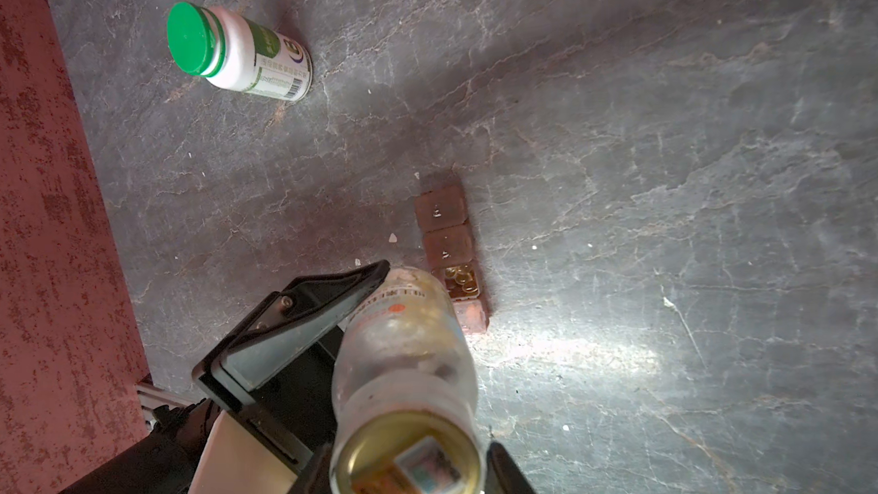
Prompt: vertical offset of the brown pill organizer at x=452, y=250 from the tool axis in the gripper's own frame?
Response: down 0.9 inches

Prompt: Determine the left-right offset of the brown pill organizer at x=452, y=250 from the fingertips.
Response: right 1.6 inches

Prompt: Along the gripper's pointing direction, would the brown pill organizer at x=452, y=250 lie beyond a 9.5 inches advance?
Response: no

